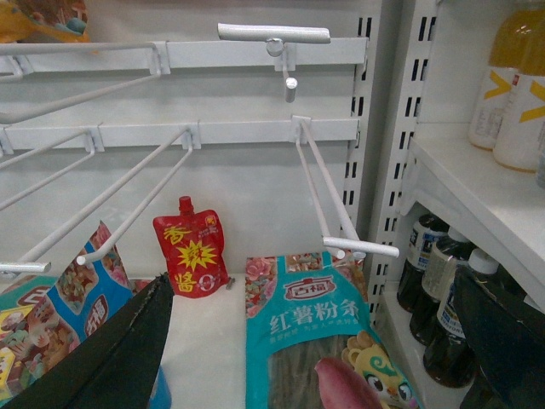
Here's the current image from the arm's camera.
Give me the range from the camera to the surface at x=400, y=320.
about 59.3 centimetres
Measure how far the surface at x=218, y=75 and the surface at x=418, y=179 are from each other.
about 31.0 centimetres
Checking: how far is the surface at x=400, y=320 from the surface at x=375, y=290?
about 8.5 centimetres
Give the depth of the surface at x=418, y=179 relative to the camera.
about 48.8 centimetres
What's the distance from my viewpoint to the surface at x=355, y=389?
about 37.0 centimetres
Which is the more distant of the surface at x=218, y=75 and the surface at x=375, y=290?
the surface at x=375, y=290
